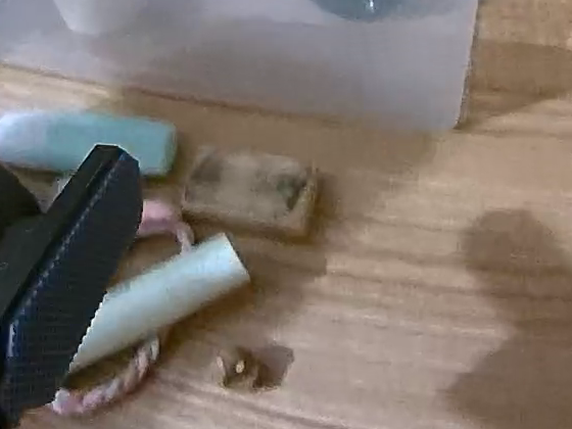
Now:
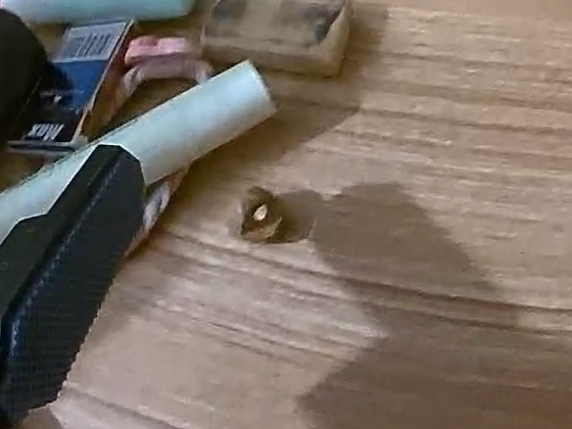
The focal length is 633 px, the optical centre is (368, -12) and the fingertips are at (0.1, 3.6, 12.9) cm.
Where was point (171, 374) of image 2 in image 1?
out of view
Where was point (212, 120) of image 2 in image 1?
[194, 283]
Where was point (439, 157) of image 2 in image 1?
[396, 316]
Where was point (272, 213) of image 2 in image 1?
[249, 366]
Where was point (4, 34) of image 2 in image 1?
out of view
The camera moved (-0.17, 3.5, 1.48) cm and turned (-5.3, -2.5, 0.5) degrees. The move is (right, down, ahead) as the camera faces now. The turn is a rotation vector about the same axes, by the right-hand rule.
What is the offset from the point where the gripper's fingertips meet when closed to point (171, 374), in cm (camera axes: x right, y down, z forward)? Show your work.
Match in image 1: out of view, so can't triangulate
Depth ≈ 11.9 cm
Right of the camera ≈ -4.5 cm
Down from the camera ≈ 8.8 cm
From the fingertips = (right, down, depth) - fingertips = (-4.5, 8.8, 11.9) - (0.1, 3.6, 12.9) = (-4.6, 5.2, -1.0) cm
If I closed now, would that point be between the fingertips? no
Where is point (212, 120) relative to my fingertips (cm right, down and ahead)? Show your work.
Match in image 1: (194, 283)
Lens distortion: too large to triangulate
Depth ≈ 14.6 cm
Right of the camera = (x - centre x) × depth / focal length = (212 - 368) × 14.6 / 633 = -3.6 cm
Down from the camera = (y - centre y) × depth / focal length = (120 - (-12)) × 14.6 / 633 = 3.0 cm
From the fingertips = (right, down, depth) - fingertips = (-3.6, 3.0, 14.6) - (0.1, 3.6, 12.9) = (-3.7, -0.6, 1.7) cm
If I closed now, would that point be between the fingertips? no
